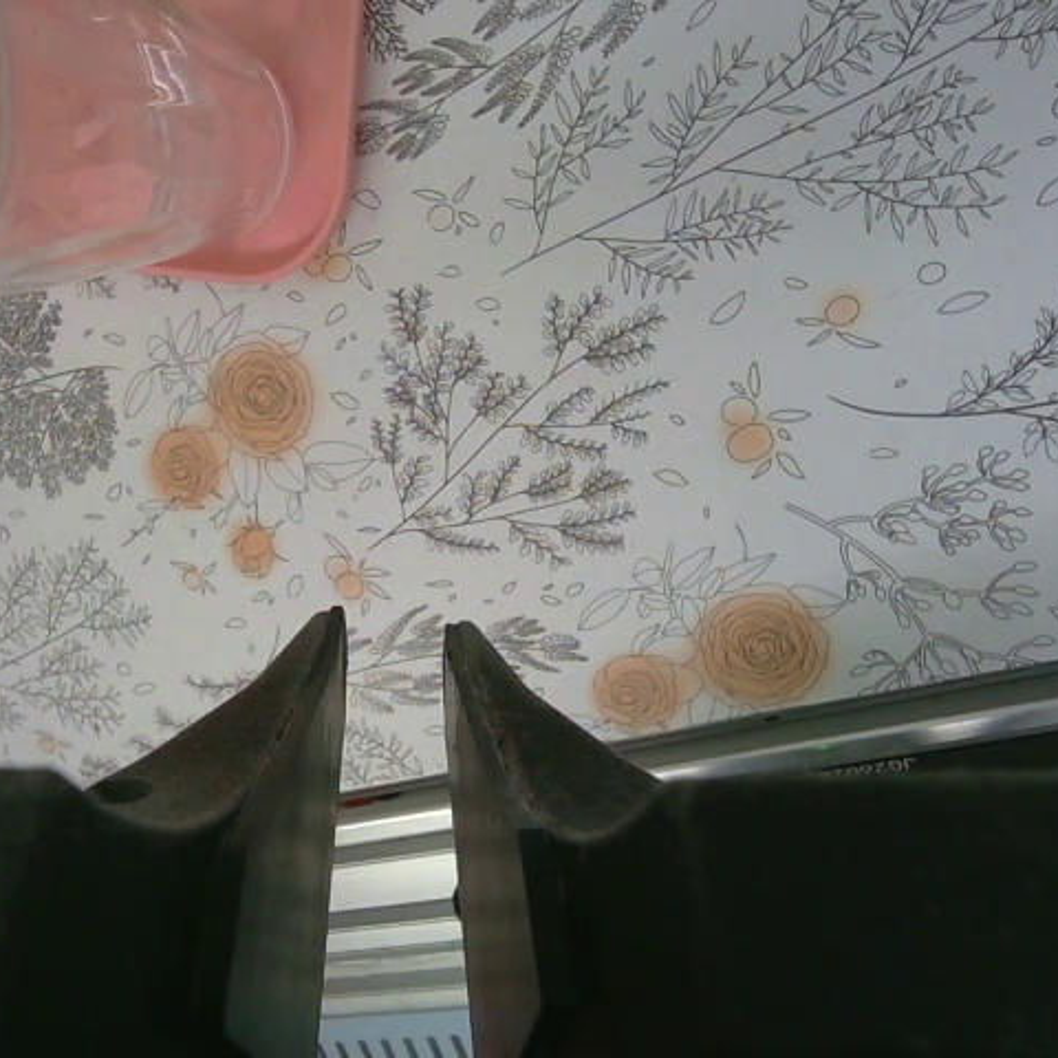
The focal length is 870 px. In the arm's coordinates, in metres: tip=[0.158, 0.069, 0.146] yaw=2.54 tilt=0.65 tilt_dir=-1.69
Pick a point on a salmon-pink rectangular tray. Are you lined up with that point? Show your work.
Salmon-pink rectangular tray: at (303, 42)
Spot straight below the gripper: (543, 463)
Offset right in the image ≈ -0.075 m
Offset up in the image ≈ 0.123 m
Image right, in the arm's axes = (cos(yaw), sin(yaw)) = (cos(2.54), sin(2.54)) = (-0.824, 0.566)
Image up, in the arm's axes = (-sin(yaw), cos(yaw)) = (-0.566, -0.824)
Move = offset right · image right + offset up · image up = -0.075 · (-0.824, 0.566) + 0.123 · (-0.566, -0.824) = (-0.008, -0.144) m
New position = tip + move = (0.158, 0.069) + (-0.008, -0.144) = (0.150, -0.075) m
Distance to move = √((-0.008)² + (-0.144)²) = 0.144 m
Lined up (within 0.02 m)? 0.144 ≥ 0.02, so no
